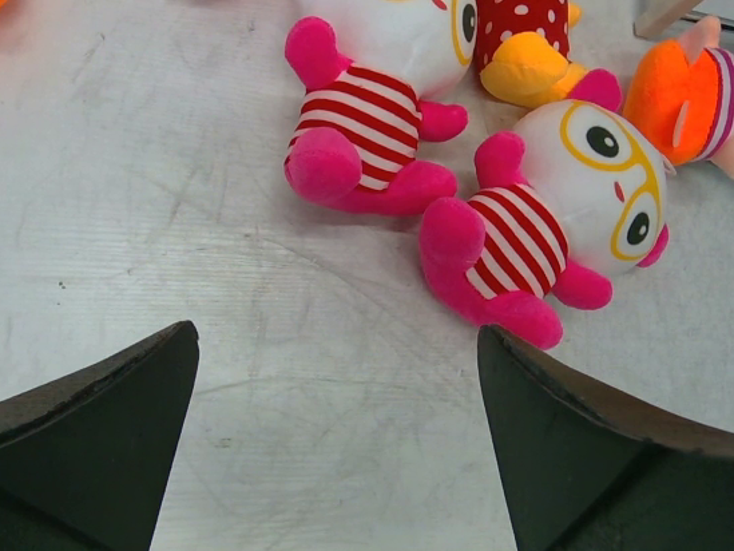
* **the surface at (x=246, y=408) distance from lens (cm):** 32.8
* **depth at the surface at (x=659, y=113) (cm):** 37.2
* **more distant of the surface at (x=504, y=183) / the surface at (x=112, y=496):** surface at (x=504, y=183)
